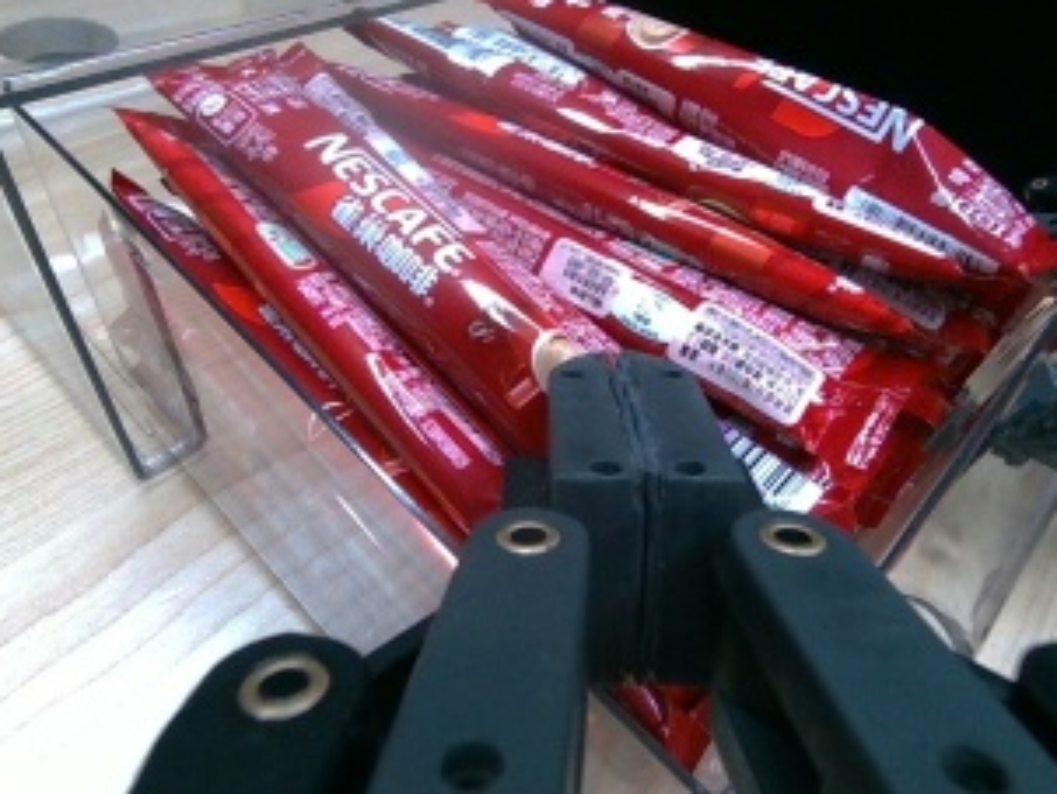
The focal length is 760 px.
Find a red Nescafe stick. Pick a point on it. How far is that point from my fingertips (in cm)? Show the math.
Where the fingertips would meet: at (604, 425), depth ~ 11.4 cm
Red Nescafe stick: at (442, 442), depth ~ 9.7 cm
Ahead = object depth - fingertip depth = 9.7 - 11.4 = -1.7 cm
Right of the fingertips ~ -2.2 cm
Down from the fingertips ~ 0.1 cm
Straight-line distance = sqrt(ahead**2 + right**2 + down**2) = sqrt((-1.7)**2 + (-2.2)**2 + 0.1**2) = 2.8 cm
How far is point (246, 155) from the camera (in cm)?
13.8
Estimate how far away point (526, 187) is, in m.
0.156
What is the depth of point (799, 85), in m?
0.160
